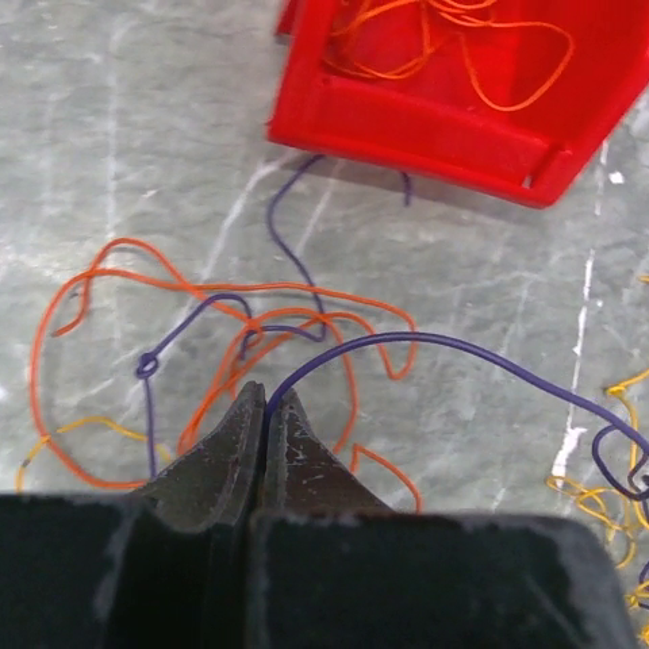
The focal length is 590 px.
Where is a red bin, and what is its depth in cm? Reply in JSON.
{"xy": [453, 125], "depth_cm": 20.8}
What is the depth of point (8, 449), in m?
0.214
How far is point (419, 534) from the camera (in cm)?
3.3
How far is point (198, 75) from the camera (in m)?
0.230
